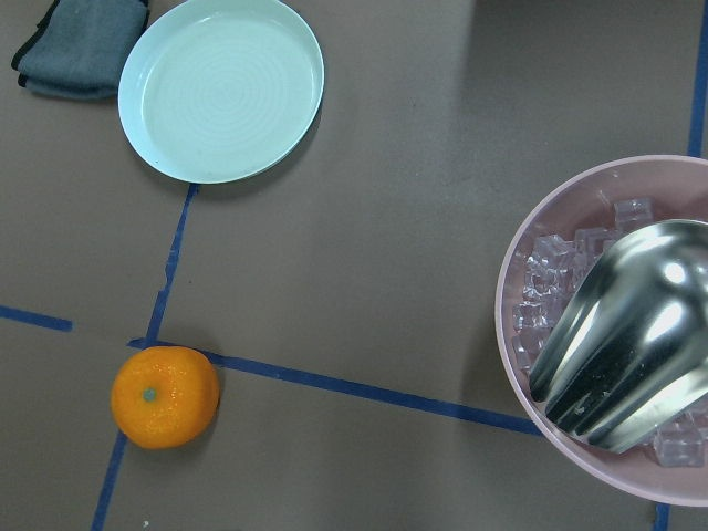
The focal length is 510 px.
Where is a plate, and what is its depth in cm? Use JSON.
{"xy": [222, 80], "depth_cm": 46.7}
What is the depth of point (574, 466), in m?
0.366
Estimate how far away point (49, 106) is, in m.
0.486
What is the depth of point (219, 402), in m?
0.406
